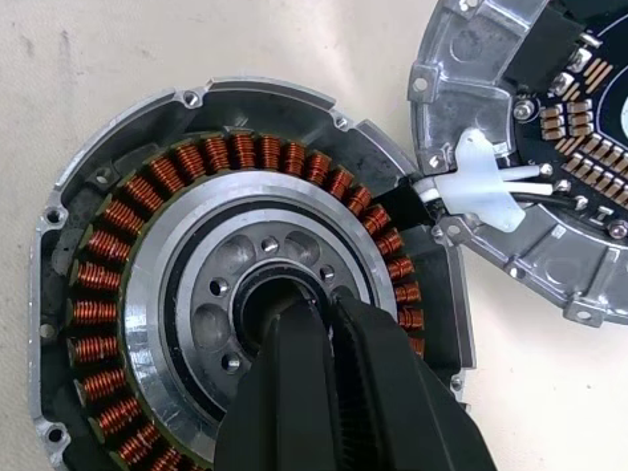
Is the surface at <353, 277> located more distant from the camera compared to the surface at <517, 466>? Answer: no
The surface at <195, 393> from the surface at <353, 277>, distance? Answer: approx. 4.2 cm
Where along the depth axis is the surface at <195, 393>, counting from the camera? Answer: approx. 9.1 cm
What's the depth of the surface at <56, 214> in this frame? Answer: approx. 8.3 cm
What's the depth to the surface at <388, 400>? Answer: approx. 6.4 cm
Does the surface at <501, 212> fall at a range of less than 6 cm from the camera? Answer: no
